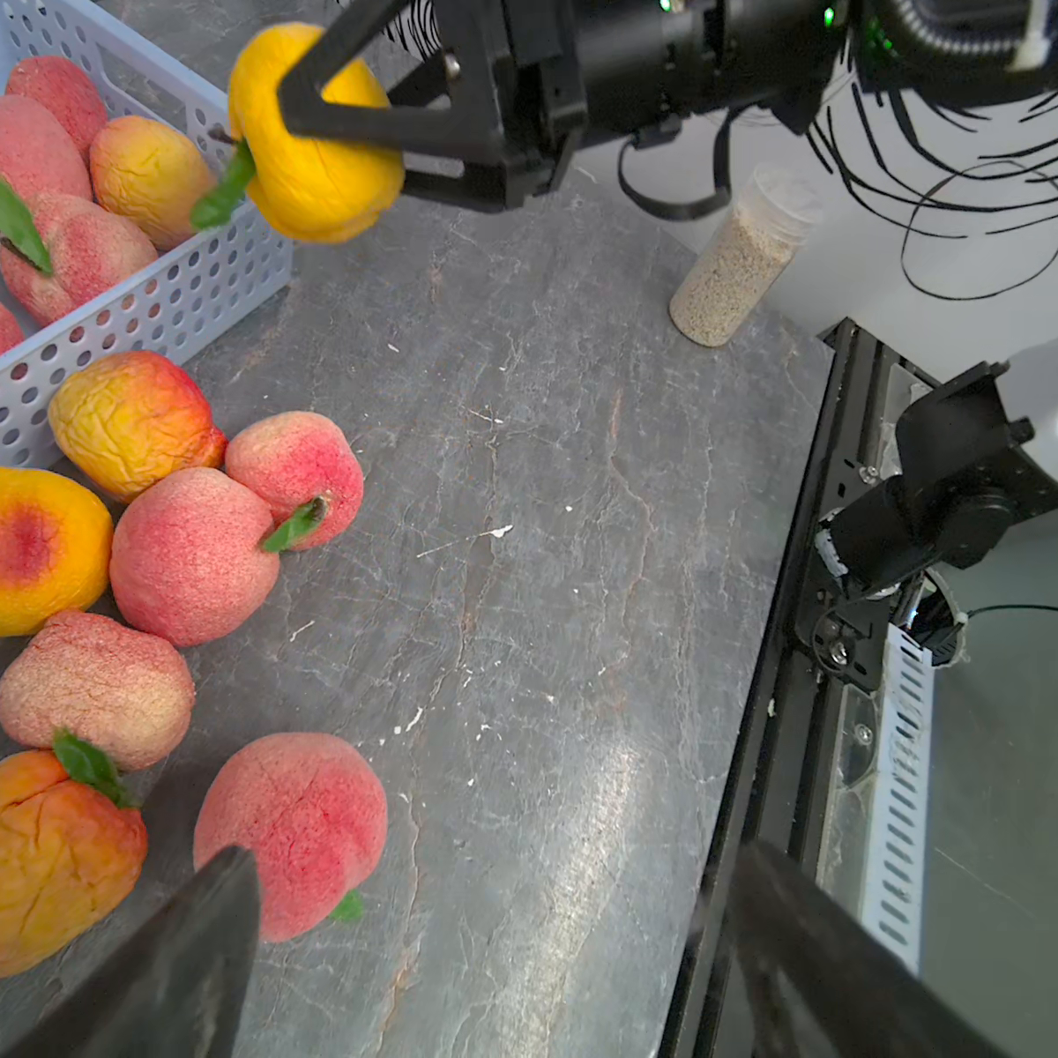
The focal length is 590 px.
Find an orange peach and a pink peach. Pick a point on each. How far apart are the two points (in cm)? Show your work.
Orange peach: at (11, 871), depth: about 19.4 cm
Pink peach: at (294, 805), depth: about 21.2 cm
Difference across the image: about 8.9 cm
Depth difference = 21.2 - 19.4 = 1.8 cm
Straight-line distance = sqrt(difference across the image^2 + depth difference^2) = sqrt(8.9^2 + 1.8^2) = 9.1 cm
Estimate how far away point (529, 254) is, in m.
0.523
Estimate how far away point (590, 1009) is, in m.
0.276
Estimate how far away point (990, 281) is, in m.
0.567
